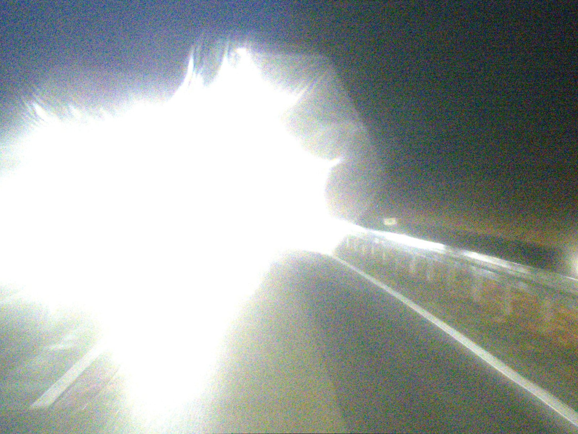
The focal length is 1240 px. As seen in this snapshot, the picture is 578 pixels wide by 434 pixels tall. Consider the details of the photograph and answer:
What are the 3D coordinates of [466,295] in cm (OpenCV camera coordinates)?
(260, 114, 1809)

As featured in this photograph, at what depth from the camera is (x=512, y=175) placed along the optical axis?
28.6 metres

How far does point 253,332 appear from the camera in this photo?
44.5ft

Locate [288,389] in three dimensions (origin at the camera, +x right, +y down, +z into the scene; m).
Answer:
(-0.01, 1.33, 9.63)

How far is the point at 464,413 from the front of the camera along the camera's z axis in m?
8.50

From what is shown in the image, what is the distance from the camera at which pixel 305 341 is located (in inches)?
511

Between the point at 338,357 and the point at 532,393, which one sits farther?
the point at 338,357

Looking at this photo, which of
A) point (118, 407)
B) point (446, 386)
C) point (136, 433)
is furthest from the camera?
point (446, 386)

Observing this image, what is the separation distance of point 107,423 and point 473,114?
33836mm

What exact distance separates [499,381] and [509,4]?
884 inches

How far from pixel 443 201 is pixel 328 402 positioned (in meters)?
23.5

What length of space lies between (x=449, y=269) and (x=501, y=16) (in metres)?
10.6

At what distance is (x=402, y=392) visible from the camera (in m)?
9.39

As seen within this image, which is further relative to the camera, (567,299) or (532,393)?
(567,299)

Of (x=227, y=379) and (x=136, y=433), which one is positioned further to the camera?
(x=227, y=379)

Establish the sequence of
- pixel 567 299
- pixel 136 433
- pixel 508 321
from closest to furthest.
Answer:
1. pixel 136 433
2. pixel 567 299
3. pixel 508 321

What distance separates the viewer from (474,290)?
18094mm

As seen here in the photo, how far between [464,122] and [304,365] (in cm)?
3054

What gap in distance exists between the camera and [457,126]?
43.8 m

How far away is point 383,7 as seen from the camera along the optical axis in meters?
36.3

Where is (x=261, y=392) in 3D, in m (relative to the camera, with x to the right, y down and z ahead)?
(-0.21, 1.33, 9.41)

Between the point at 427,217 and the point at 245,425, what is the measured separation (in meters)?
24.1

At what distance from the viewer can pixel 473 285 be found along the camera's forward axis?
60.3 feet
